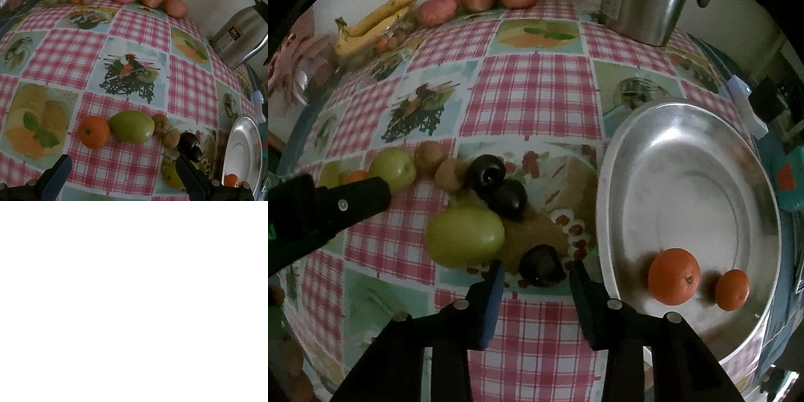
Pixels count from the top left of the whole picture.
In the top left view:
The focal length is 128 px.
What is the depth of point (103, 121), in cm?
13.6
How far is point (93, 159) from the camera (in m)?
0.148
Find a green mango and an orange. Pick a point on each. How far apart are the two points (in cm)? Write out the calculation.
Green mango: at (132, 126), depth: about 13.5 cm
Orange: at (94, 132), depth: about 12.8 cm
Gap across the image: about 3.9 cm
Depth gap = 13.5 - 12.8 = 0.7 cm
Distance = sqrt(gap across the image^2 + depth gap^2) = sqrt(3.9^2 + 0.7^2) = 4.0 cm
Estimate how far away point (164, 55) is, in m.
0.208
